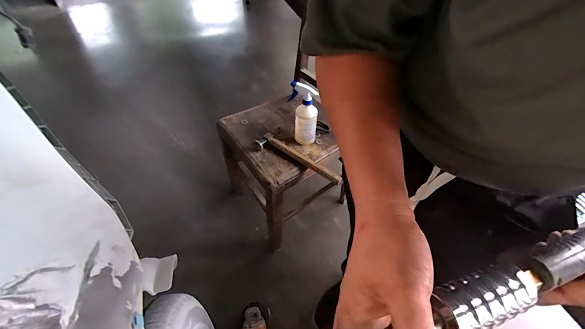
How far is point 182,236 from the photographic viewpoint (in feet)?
4.10

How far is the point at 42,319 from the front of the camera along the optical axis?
202 millimetres

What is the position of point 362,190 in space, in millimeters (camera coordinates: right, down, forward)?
(61, 23, 248)

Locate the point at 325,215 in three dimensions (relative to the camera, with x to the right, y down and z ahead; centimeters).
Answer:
(15.3, 23.3, 129.2)

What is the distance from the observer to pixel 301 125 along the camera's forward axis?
92.9 cm

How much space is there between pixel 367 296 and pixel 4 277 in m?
0.26

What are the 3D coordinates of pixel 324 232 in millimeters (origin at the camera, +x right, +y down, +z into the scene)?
(143, 297, 1243)

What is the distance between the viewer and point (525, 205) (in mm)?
438

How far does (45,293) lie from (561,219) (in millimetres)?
636

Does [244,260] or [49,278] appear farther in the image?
[244,260]

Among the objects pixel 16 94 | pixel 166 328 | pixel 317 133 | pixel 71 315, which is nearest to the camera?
pixel 71 315

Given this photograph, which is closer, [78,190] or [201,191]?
[78,190]

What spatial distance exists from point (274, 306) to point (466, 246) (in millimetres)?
759

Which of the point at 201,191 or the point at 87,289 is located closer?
the point at 87,289

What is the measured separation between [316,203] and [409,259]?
111.1 cm

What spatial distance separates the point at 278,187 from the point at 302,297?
472 millimetres

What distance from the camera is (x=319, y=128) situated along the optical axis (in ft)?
3.29

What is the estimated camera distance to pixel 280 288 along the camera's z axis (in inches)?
42.19

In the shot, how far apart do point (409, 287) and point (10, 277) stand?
283 mm

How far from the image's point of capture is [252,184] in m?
1.39

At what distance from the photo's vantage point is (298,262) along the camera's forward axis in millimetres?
1140

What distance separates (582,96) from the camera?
0.586 feet

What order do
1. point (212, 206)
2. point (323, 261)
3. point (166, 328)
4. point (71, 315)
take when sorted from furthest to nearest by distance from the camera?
1. point (212, 206)
2. point (323, 261)
3. point (166, 328)
4. point (71, 315)
